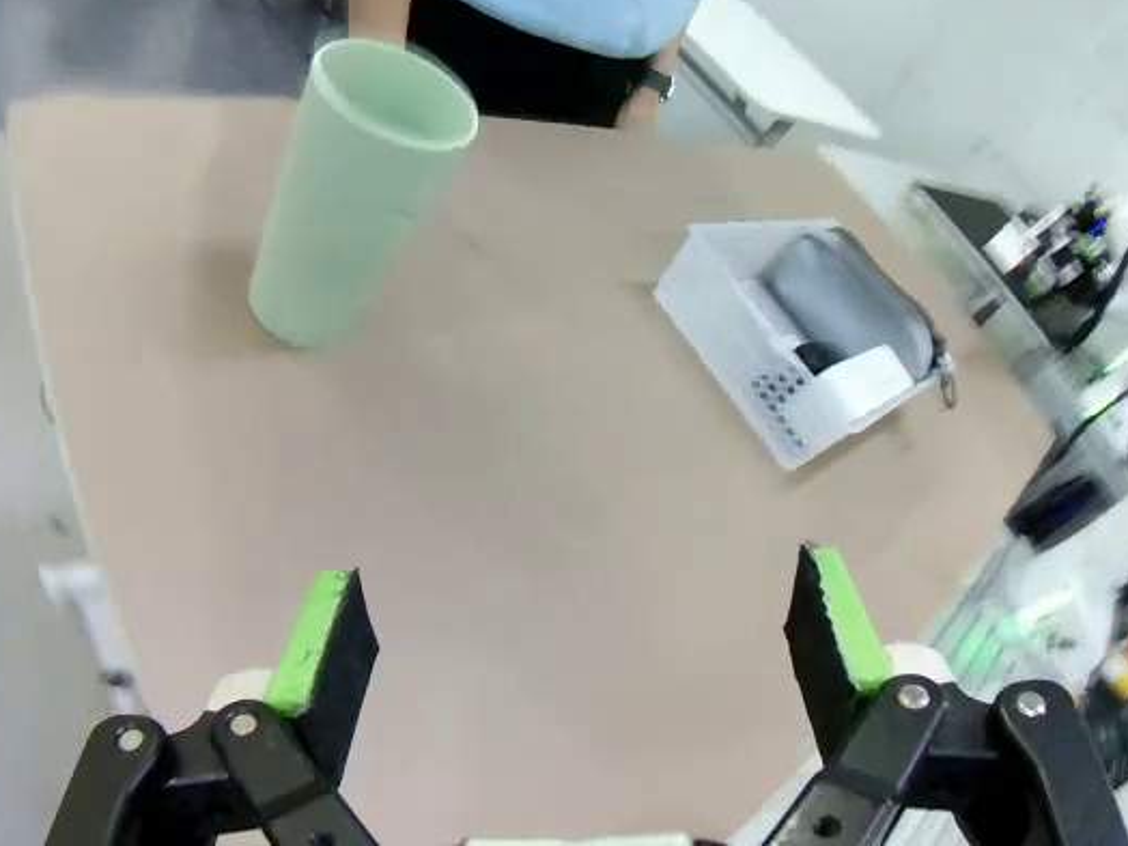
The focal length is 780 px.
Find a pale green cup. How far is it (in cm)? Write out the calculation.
Pixel: (341, 237)
Edges: (280, 174), (418, 218)
Span in the image = sqrt((418 - 280)**2 + (218 - 174)**2) = 145 px
Actual span ~ 7.3 cm
Distance = focal length * actual span / span in the image = 780 * 7.3 / 145 = 39.3 cm
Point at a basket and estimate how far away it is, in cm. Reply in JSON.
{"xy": [709, 291], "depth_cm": 61.4}
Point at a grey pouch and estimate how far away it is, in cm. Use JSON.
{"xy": [844, 302], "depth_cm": 72.0}
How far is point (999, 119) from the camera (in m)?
2.99
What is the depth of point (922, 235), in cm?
195.5
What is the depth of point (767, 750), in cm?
40.6
